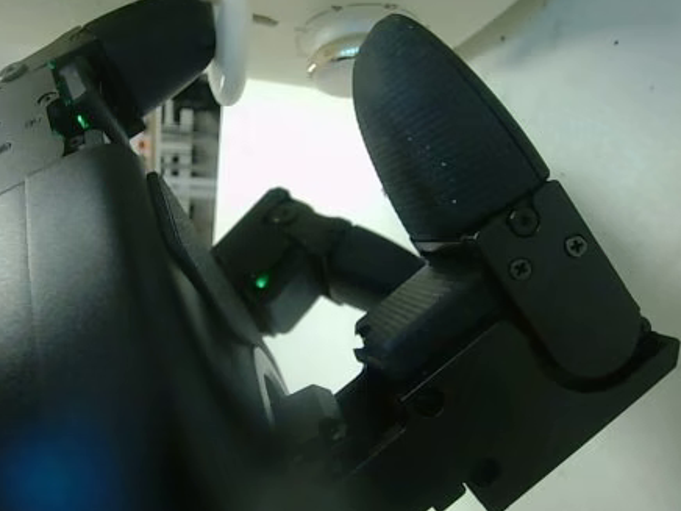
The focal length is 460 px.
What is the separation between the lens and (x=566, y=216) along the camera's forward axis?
0.172ft

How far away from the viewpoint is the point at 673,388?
118 millimetres

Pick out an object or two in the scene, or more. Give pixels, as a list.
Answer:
- lever [230,44]

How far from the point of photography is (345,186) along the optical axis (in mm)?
258

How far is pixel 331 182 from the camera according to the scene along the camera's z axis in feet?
0.892

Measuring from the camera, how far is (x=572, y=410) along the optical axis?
5.3cm
